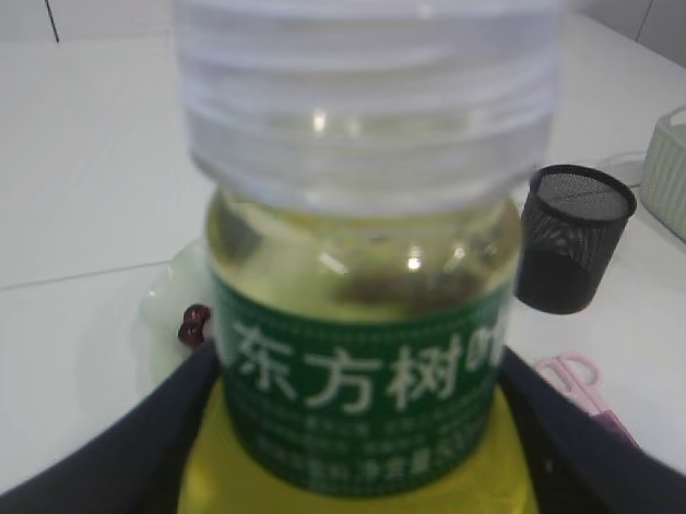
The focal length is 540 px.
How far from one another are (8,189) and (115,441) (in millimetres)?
616

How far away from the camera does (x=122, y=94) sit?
768 mm

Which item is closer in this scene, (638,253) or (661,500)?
(661,500)

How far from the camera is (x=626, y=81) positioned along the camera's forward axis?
85.9 cm

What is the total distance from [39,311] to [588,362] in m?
0.45

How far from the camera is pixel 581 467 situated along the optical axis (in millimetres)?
74

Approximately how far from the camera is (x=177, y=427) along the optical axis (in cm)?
8.5

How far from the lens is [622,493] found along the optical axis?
67 millimetres

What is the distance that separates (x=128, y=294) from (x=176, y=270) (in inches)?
2.96

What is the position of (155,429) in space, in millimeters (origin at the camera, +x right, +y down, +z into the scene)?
(-28, 26, 83)

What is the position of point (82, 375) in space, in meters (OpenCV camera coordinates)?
(-0.197, 0.090, 0.413)

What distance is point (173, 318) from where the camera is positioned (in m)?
0.43

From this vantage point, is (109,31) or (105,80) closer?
(105,80)

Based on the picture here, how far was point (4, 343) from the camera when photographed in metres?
0.43

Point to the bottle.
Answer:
[361, 322]

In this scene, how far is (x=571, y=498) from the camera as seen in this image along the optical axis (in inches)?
2.98

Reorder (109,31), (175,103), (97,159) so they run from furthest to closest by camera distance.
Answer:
(109,31)
(175,103)
(97,159)

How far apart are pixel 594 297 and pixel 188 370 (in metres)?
0.47
